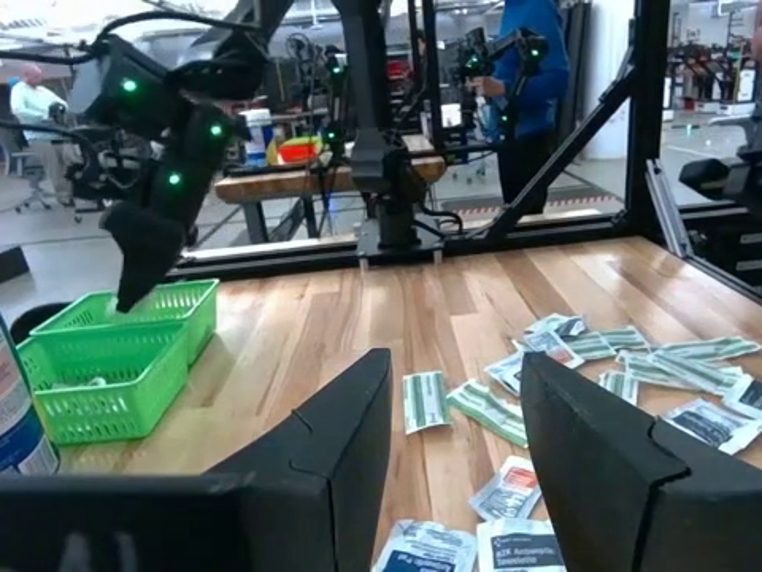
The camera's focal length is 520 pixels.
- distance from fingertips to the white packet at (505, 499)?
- Around 9.4 inches.
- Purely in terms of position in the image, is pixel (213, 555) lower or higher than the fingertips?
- Lower.
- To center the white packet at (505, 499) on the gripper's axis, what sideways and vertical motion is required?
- Right 1.7 inches and down 6.9 inches.
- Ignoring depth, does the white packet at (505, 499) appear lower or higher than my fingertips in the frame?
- Lower.
